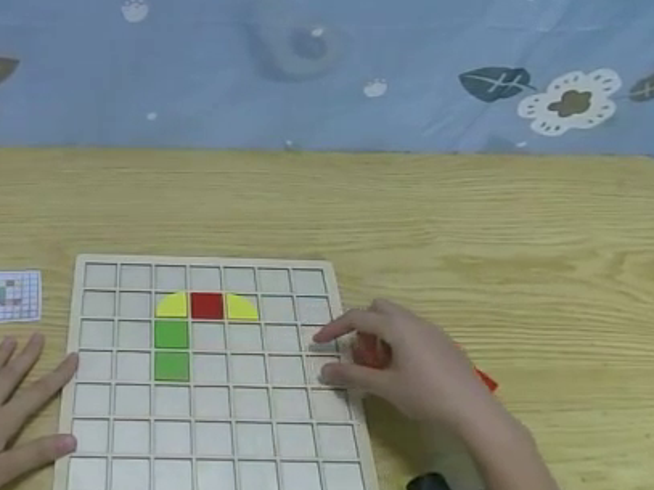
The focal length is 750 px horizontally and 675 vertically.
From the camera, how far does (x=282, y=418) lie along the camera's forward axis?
579mm

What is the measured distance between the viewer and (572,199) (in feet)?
2.610

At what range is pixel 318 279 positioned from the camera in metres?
0.665

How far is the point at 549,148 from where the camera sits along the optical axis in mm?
817

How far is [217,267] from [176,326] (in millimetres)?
75

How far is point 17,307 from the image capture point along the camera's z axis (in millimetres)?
583

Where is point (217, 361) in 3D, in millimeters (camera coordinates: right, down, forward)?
(-86, 100, 591)

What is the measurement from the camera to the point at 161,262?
639mm

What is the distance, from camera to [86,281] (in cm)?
60.8

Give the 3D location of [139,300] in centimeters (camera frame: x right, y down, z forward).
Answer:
(-15.3, 5.2, 60.9)

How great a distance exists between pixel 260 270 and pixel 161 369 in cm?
13.3

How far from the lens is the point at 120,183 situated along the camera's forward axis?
68.5 centimetres

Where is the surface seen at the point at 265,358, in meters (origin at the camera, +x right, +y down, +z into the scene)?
(-0.050, 0.097, 0.606)

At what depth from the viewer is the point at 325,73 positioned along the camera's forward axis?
66.9 centimetres
